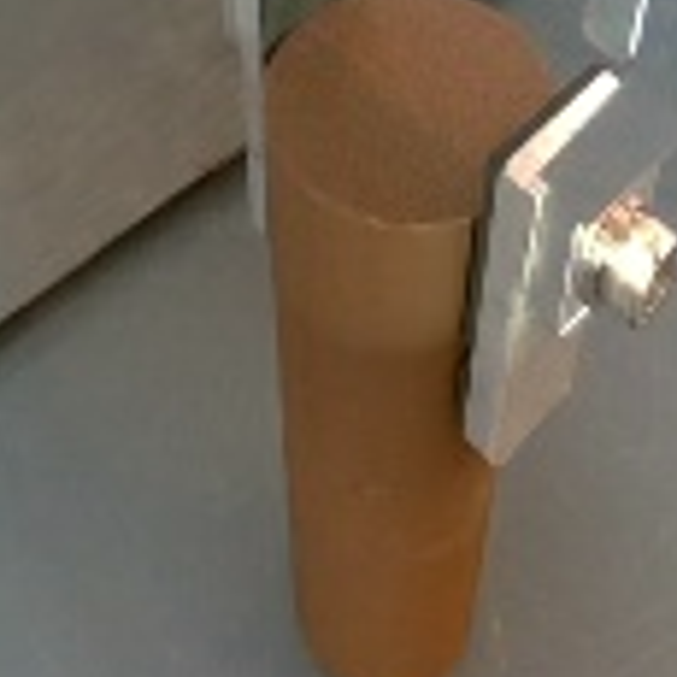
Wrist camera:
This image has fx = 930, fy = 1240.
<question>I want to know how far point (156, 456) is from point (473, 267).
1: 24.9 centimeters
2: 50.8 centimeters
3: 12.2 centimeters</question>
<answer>3: 12.2 centimeters</answer>
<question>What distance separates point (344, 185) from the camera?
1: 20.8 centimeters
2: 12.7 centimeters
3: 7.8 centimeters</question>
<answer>2: 12.7 centimeters</answer>
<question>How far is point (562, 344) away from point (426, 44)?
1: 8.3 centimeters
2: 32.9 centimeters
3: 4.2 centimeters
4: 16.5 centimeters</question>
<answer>3: 4.2 centimeters</answer>
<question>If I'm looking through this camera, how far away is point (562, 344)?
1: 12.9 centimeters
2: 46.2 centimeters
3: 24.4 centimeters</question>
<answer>1: 12.9 centimeters</answer>
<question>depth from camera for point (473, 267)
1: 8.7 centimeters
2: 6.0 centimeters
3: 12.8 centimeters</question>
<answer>3: 12.8 centimeters</answer>
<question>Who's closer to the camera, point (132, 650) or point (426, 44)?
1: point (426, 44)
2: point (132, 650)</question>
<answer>1: point (426, 44)</answer>
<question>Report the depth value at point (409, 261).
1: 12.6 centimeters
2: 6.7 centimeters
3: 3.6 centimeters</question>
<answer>1: 12.6 centimeters</answer>
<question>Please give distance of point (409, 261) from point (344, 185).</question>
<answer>1.2 centimeters.</answer>
